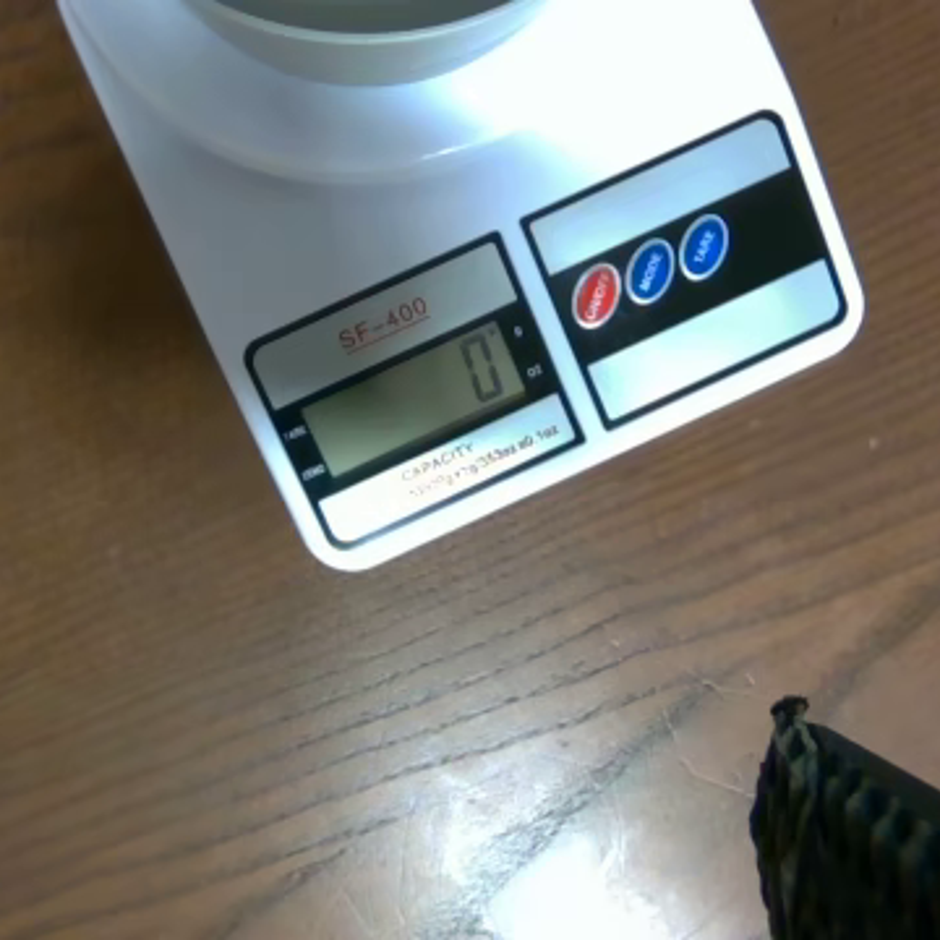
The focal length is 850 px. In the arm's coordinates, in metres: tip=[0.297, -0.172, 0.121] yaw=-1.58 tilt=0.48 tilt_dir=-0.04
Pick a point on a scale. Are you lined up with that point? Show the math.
Scale: at (510, 251)
Where the gripper would land: (363, 608)
Error right in the picture ≈ 0.034 m
Error up in the picture ≈ 0.088 m
Picture right, in the arm's axes = (cos(yaw), sin(yaw)) = (cos(-1.58), sin(-1.58)) = (-0.009, -1.000)
Picture up, in the arm's axes = (-sin(yaw), cos(yaw)) = (1.000, -0.009)
Move = error right × picture right + error up × picture up = 0.034 × (-0.009, -1.000) + 0.088 × (1.000, -0.009) = (0.088, -0.035) m
Goal = tip + move = (0.297, -0.172) + (0.088, -0.035) = (0.385, -0.207) m
Distance to move = √(0.088² + (-0.035)²) = 0.095 m
Lined up (within 0.02 m)? 0.095 ≥ 0.02, so no
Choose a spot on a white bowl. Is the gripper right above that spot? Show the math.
White bowl: at (335, 40)
Where the gripper would land: (363, 608)
Error right in the picture ≈ -0.006 m
Error up in the picture ≈ 0.105 m
Picture right, in the arm's axes = (cos(yaw), sin(yaw)) = (cos(-1.58), sin(-1.58)) = (-0.009, -1.000)
Picture up, in the arm's axes = (-sin(yaw), cos(yaw)) = (1.000, -0.009)
Move = error right × picture right + error up × picture up = -0.006 × (-0.009, -1.000) + 0.105 × (1.000, -0.009) = (0.105, 0.005) m
Goal = tip + move = (0.297, -0.172) + (0.105, 0.005) = (0.402, -0.167) m
Distance to move = √(0.105² + 0.005²) = 0.105 m
Lined up (within 0.02 m)? 0.105 ≥ 0.02, so no
